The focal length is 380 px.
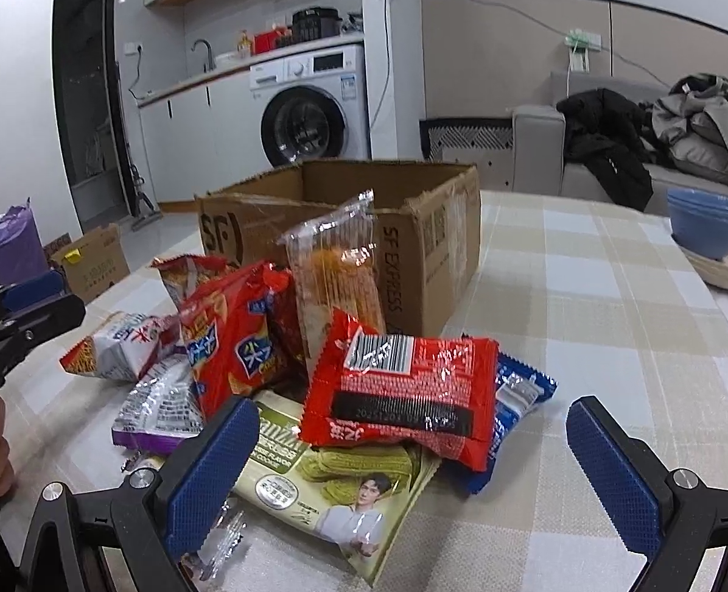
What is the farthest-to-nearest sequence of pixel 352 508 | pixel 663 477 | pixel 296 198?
pixel 296 198
pixel 352 508
pixel 663 477

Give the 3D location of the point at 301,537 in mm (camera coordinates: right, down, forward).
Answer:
(-36, 121, 159)

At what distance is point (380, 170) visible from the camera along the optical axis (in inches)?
14.29

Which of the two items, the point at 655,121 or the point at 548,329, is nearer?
the point at 548,329

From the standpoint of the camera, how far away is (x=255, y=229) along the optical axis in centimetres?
26.3

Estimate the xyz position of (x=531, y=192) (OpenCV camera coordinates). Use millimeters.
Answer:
(646, -408, 1314)

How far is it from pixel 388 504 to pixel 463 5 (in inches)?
90.68

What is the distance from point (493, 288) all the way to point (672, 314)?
180mm

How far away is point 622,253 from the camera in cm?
36.5

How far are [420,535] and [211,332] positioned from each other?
156 millimetres

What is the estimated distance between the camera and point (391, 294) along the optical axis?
0.234 m

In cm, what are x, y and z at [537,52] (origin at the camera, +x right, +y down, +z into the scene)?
(90.2, -135.4, 156.4)

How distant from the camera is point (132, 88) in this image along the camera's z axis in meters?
2.079

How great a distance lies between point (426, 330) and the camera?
24.4 cm

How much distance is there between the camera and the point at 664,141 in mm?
1159

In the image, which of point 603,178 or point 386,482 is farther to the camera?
point 603,178

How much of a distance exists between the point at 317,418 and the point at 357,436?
0.022 meters

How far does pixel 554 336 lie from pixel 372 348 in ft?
0.543

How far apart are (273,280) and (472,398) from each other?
12.9 centimetres

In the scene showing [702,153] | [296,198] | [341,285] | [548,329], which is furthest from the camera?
[702,153]

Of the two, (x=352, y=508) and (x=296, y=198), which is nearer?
(x=352, y=508)

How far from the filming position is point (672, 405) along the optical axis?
0.587ft

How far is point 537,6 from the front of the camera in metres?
1.414
